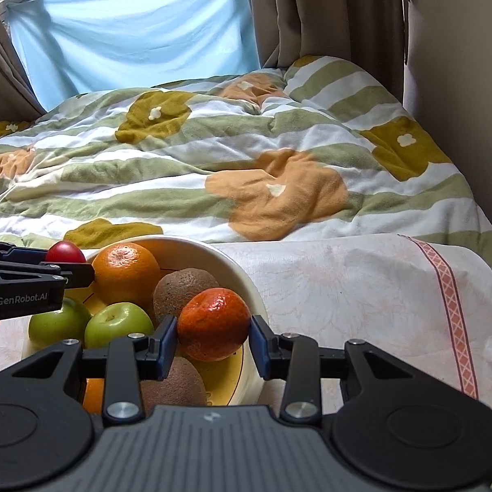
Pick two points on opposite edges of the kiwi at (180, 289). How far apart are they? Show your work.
Physical size: about 4.8 cm
Opposite edges: (153, 310), (205, 271)
Size in pixels = sqrt((205 - 153)^2 + (310 - 271)^2) = 65 px
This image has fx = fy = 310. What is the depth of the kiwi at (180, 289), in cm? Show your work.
Depth = focal length * physical size / size in pixels = 310 * 4.8 / 65 = 22.9 cm
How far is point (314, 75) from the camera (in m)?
0.824
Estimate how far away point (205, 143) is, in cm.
70.2
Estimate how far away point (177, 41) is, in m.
1.131
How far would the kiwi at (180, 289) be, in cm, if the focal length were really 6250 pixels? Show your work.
Depth = focal length * physical size / size in pixels = 6250 * 4.8 / 65 = 461.5 cm
